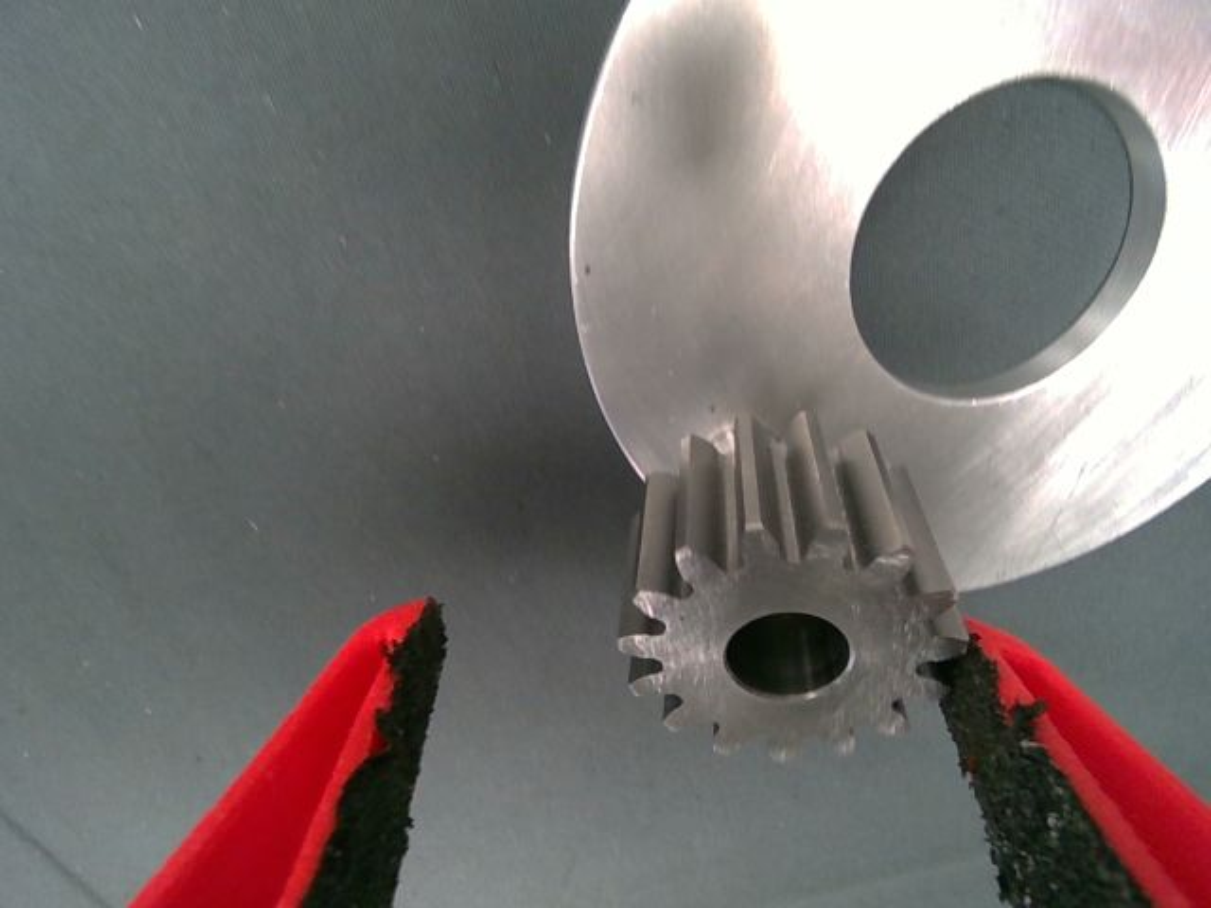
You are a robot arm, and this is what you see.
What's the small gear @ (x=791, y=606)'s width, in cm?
3.9 centimetres

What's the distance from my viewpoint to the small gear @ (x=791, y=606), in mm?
83 millimetres

